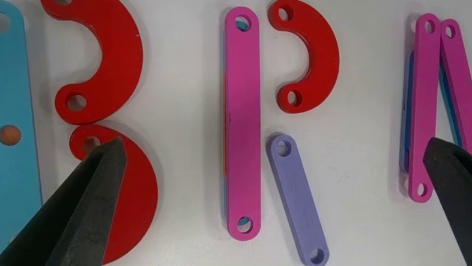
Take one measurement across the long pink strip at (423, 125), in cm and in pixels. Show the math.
True size ≈ 13.1 cm
Endpoints: (419, 202), (429, 13)
Size in the image = sqrt((429 - 419)^2 + (202 - 13)^2) = 189 px
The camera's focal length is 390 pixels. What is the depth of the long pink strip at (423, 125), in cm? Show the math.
Depth = focal length * true size / size in the image = 390 * 13.1 / 189 = 27.0 cm
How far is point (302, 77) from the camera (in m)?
0.244
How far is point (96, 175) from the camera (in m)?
0.099
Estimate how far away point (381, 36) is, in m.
0.266
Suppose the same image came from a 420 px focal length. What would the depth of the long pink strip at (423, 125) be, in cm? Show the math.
Depth = focal length * true size / size in the image = 420 * 13.1 / 189 = 29.1 cm
